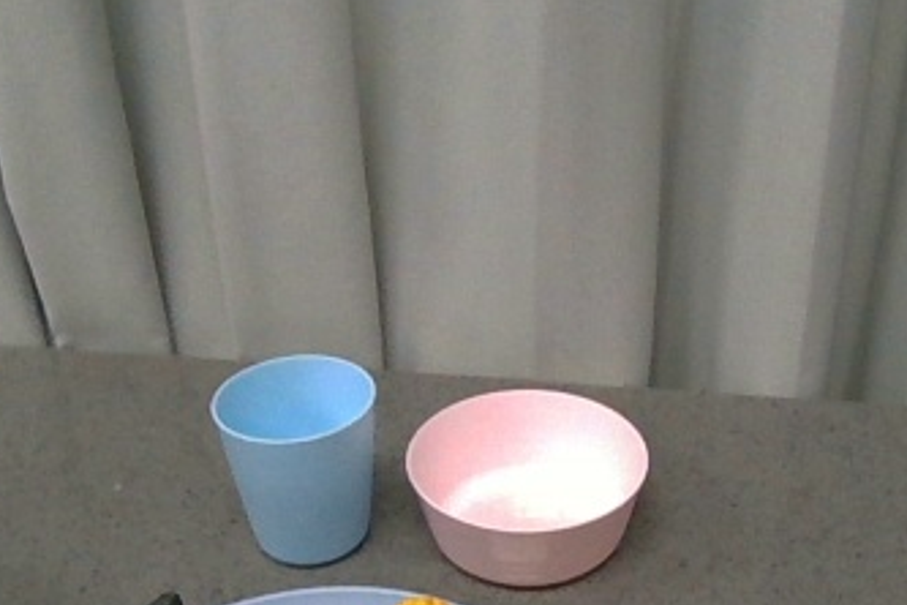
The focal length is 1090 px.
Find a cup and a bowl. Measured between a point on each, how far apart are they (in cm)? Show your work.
Cup: pixel (268, 404), depth ≈ 54.4 cm
Bowl: pixel (529, 475), depth ≈ 59.0 cm
Gap across the image ≈ 13.7 cm
Depth gap = 59.0 − 54.4 = 4.6 cm
Total distance = √(gap across the image² + depth gap²) = √(13.7² + 4.6²) = 14.5 cm
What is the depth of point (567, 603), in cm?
51.6
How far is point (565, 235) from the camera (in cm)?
63.5
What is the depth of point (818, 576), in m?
0.530
